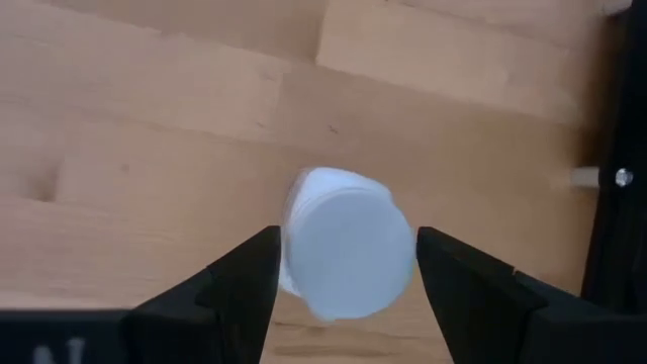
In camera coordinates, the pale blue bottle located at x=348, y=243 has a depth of 3.8 inches.
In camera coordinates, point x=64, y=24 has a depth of 6.2 inches.
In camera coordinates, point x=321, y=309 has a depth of 3.8 inches.
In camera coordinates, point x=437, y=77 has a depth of 7.3 inches.
